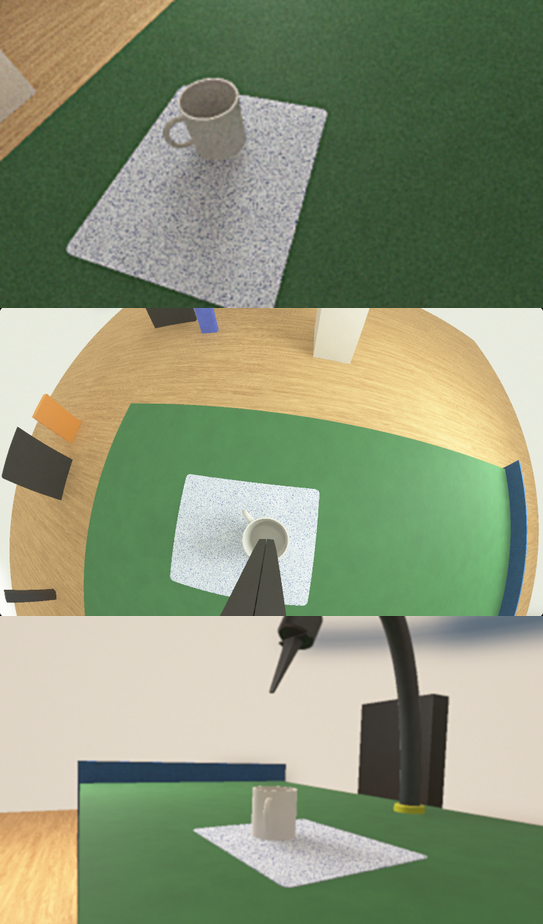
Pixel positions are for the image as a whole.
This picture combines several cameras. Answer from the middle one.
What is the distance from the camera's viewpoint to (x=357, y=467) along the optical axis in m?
0.490

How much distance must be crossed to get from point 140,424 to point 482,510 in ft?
4.353

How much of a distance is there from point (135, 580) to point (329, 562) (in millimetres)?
541

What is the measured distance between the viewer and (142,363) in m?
1.639

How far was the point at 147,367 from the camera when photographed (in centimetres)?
159.8

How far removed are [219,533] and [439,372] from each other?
2731 millimetres

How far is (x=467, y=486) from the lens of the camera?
1.474 feet

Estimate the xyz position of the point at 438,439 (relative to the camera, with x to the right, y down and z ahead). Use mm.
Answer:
(1430, -190, 1224)

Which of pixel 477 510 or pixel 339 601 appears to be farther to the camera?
pixel 477 510

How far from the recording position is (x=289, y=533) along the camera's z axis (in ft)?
1.431

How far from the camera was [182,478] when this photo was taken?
49.0 centimetres

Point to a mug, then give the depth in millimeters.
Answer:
(264, 532), 434 millimeters

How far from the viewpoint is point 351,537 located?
16.82 inches

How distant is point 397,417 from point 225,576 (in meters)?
1.574

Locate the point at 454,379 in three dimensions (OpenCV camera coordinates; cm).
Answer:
(233.9, -106.5, 152.5)

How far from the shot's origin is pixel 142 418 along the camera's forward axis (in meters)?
0.570

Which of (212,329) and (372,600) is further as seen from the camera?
(212,329)

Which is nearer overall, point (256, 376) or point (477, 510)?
point (477, 510)
